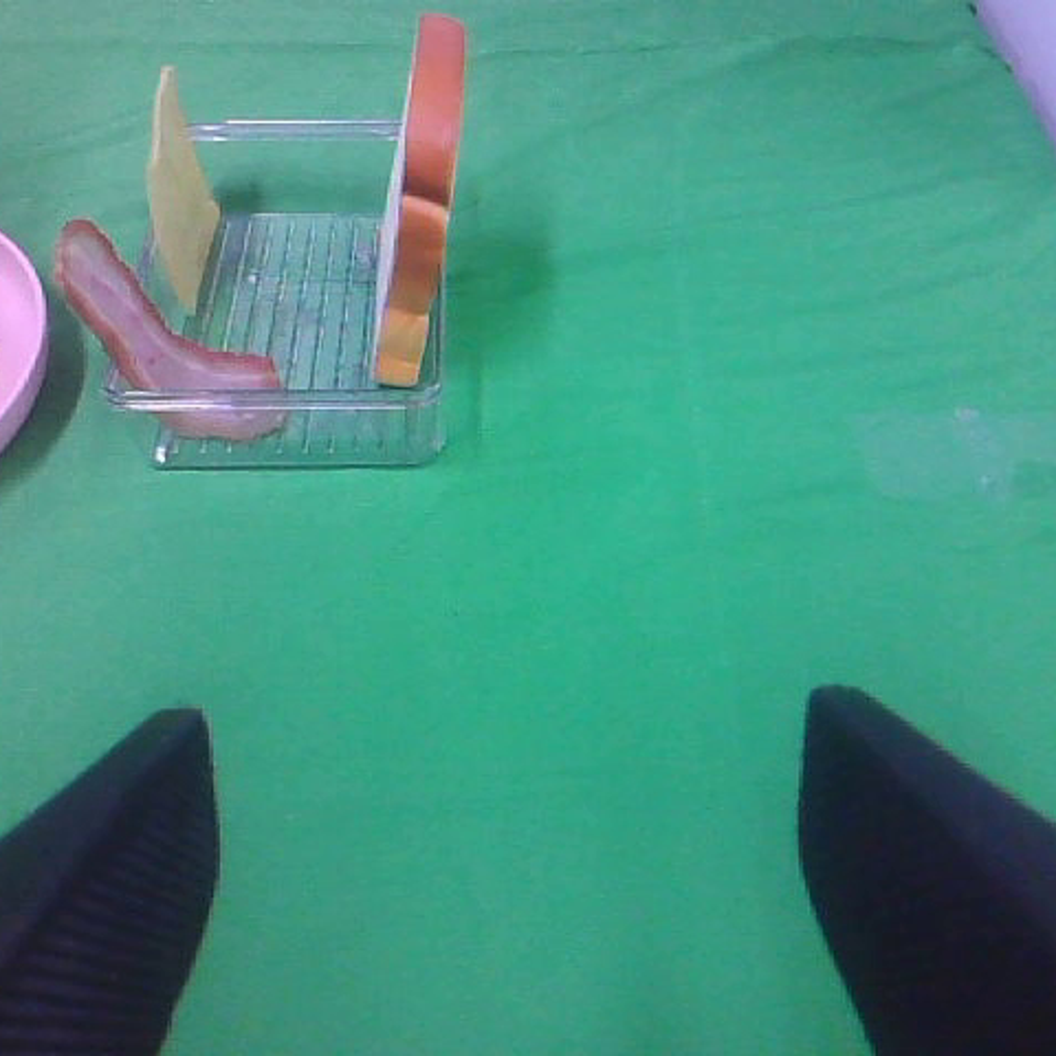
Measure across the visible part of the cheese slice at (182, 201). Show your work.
Actual size ≈ 9.3 cm
Edges: (158, 82), (200, 289)
Size in pixels = √((200 − 158)² + (289 − 82)²) = 211 px
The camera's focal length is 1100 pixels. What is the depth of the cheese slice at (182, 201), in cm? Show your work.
Depth = focal length × actual size / size in pixels = 1100 × 9.3 / 211 = 48.5 cm
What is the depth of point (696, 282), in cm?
54.1
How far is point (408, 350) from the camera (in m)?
0.469
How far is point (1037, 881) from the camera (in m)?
0.080
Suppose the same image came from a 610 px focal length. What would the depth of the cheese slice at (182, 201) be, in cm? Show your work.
Depth = focal length × actual size / size in pixels = 610 × 9.3 / 211 = 26.9 cm
